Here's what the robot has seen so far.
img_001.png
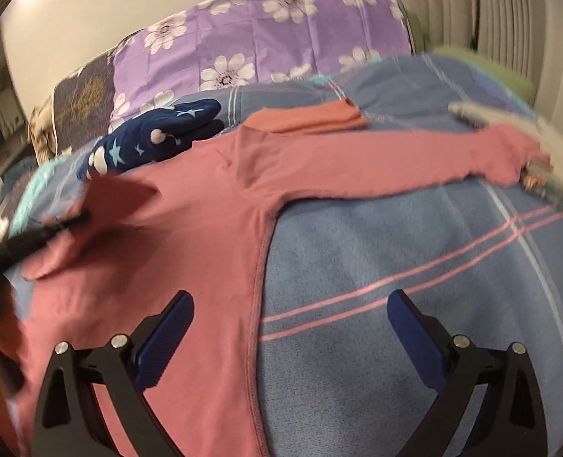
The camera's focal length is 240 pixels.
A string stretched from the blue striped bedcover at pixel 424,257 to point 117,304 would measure 28.0 centimeters.
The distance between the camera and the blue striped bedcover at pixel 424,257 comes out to 16.1 centimeters.
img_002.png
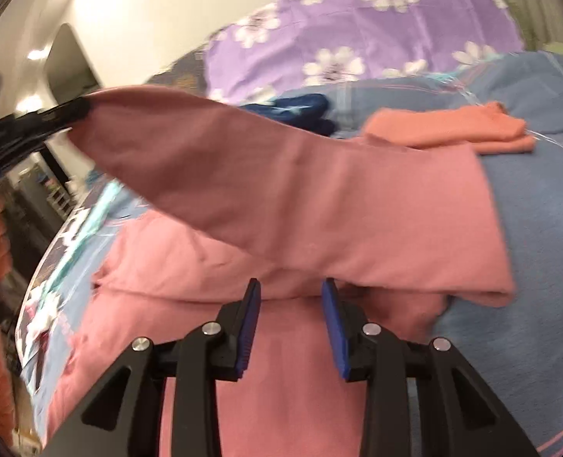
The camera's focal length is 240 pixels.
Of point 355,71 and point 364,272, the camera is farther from point 355,71.
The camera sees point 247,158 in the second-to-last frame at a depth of 27.1 centimeters.
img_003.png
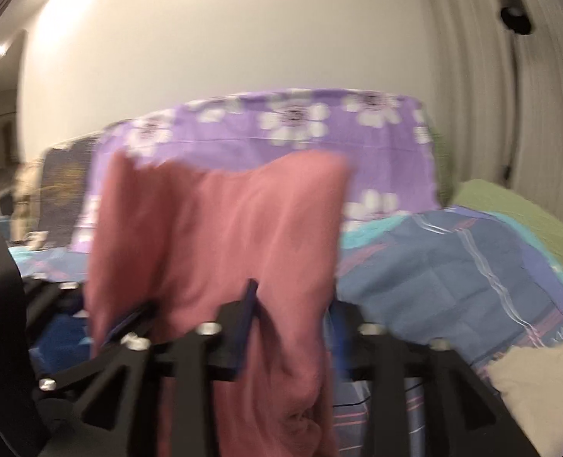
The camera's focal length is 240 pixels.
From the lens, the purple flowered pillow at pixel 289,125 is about 78.6 centimeters away.
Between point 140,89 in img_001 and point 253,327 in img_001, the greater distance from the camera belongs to point 140,89 in img_001.
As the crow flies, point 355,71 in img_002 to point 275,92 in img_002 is 31.9 centimeters.
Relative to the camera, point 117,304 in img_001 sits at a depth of 18.5 centimeters.
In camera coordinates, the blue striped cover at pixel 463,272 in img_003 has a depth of 34.6 centimeters.
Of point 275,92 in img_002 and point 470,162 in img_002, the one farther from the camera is point 275,92 in img_002.
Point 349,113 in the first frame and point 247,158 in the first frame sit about 16.4 centimeters from each other.
